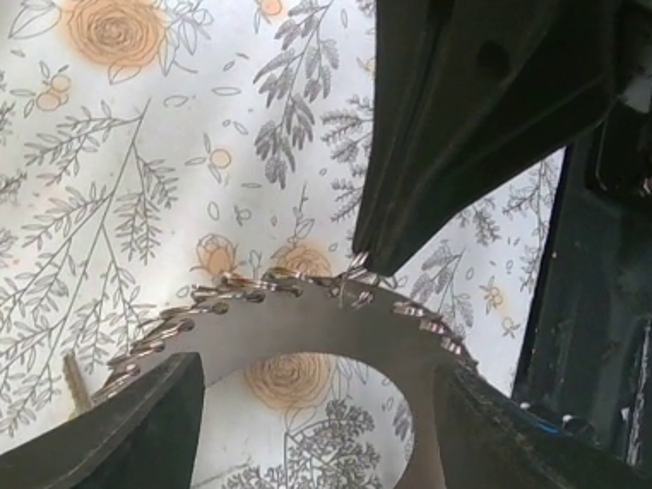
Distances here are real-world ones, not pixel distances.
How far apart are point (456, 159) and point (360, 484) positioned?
167 mm

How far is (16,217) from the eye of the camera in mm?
273

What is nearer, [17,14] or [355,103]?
[17,14]

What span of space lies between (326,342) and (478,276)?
140 mm

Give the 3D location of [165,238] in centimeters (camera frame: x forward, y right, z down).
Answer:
(28.9, -6.9, -0.2)

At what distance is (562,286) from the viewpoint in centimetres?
34.6

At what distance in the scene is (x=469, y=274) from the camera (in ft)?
1.079

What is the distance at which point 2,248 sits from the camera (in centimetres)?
26.7

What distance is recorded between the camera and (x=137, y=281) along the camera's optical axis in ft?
0.918

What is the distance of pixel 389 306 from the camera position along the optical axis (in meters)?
0.207

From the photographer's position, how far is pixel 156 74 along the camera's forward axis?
311 mm

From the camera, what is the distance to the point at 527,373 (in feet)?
1.061

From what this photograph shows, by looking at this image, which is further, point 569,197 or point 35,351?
point 569,197

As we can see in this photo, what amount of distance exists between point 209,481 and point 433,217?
148mm

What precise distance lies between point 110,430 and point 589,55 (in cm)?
13.0

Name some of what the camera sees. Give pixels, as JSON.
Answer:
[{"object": "keyring", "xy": [303, 317]}]

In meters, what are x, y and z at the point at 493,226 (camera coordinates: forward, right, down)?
(0.342, 0.085, -0.009)

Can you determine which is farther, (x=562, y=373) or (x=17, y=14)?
(x=562, y=373)
